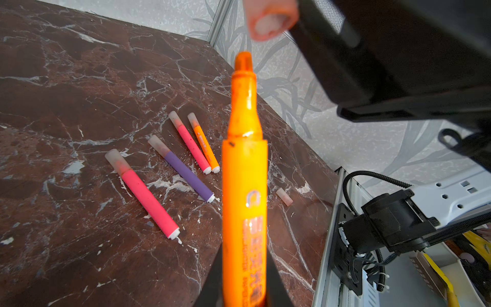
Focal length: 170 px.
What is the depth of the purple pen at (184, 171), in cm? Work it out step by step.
True size ≈ 13.4 cm
Edge pixels: (150, 137), (212, 200)
Size in pixels = sqrt((212 - 150)^2 + (200 - 137)^2) = 88 px
Distance = focal length * true size / size in pixels = 170 * 13.4 / 88 = 25.9 cm
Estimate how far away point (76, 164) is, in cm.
20.5
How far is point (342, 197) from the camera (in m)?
0.503
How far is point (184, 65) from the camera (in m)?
0.482
